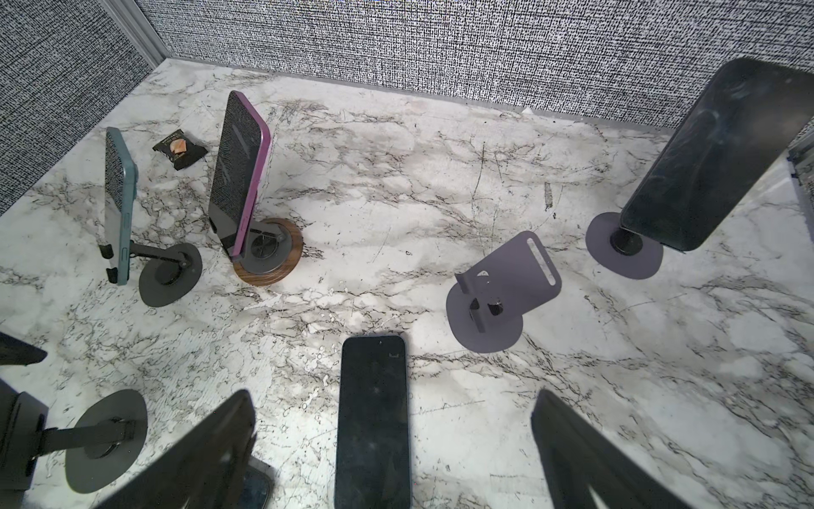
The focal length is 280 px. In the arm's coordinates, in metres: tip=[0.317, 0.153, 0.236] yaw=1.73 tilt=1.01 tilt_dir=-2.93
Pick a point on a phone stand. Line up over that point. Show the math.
Phone stand: pixel (504, 287)
Going straight down, the gripper lands at: (414, 424)
Offset right in the image ≈ 0.086 m
Offset up in the image ≈ 0.101 m
Image right, in the arm's axes = (cos(yaw), sin(yaw)) = (cos(1.73), sin(1.73)) = (-0.159, 0.987)
Image up, in the arm's axes = (-sin(yaw), cos(yaw)) = (-0.987, -0.159)
Move = offset right × image right + offset up × image up = 0.086 × (-0.159, 0.987) + 0.101 × (-0.987, -0.159) = (-0.113, 0.069) m
Target = tip + move = (0.317, 0.153) + (-0.113, 0.069) = (0.204, 0.222) m
Distance to move = √((-0.113)² + 0.069²) = 0.132 m
Lined up before the move (within 0.02 m)? 0.132 ≥ 0.02, so no
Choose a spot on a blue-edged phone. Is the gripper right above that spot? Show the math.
Blue-edged phone: pixel (120, 166)
Going straight down, the gripper lands at: (414, 424)
Offset right in the image ≈ -0.256 m
Offset up in the image ≈ 0.180 m
Image right, in the arm's axes = (cos(yaw), sin(yaw)) = (cos(1.73), sin(1.73)) = (-0.159, 0.987)
Image up, in the arm's axes = (-sin(yaw), cos(yaw)) = (-0.987, -0.159)
Move = offset right × image right + offset up × image up = -0.256 × (-0.159, 0.987) + 0.180 × (-0.987, -0.159) = (-0.137, -0.281) m
Target = tip + move = (0.317, 0.153) + (-0.137, -0.281) = (0.180, -0.128) m
Distance to move = √((-0.137)² + (-0.281)²) = 0.313 m
Lined up (within 0.02 m)? 0.313 ≥ 0.02, so no
